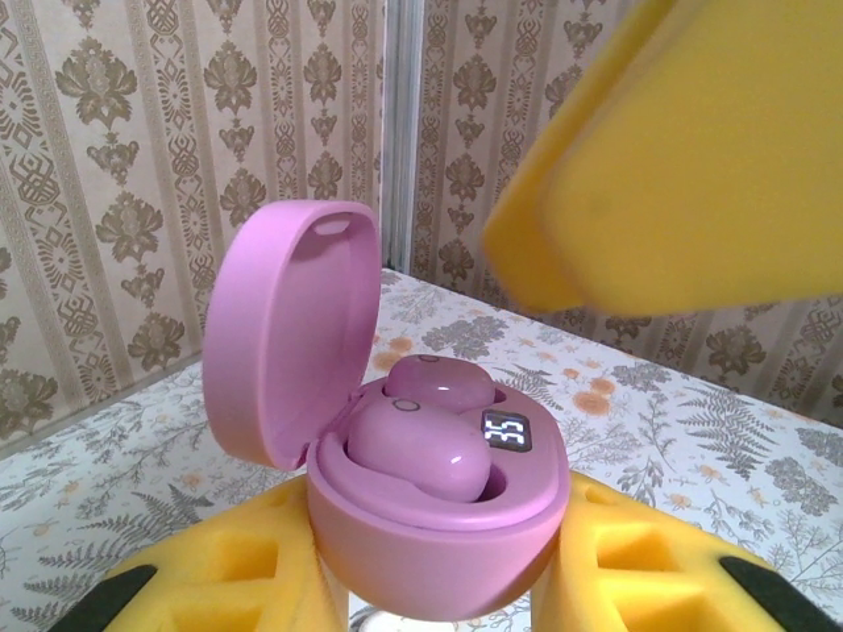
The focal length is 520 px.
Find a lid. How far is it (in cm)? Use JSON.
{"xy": [291, 323], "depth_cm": 8.6}
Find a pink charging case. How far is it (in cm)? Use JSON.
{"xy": [428, 556], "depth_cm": 6.0}
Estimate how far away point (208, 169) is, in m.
0.572
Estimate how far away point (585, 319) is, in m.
0.760
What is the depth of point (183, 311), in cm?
60.5
